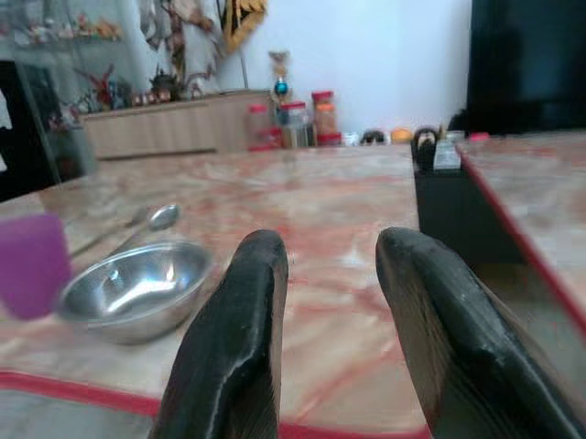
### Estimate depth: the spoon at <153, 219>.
about 0.539 meters

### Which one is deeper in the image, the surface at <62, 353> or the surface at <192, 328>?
the surface at <62, 353>

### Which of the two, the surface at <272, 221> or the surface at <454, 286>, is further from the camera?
the surface at <272, 221>

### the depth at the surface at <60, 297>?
about 0.293 meters

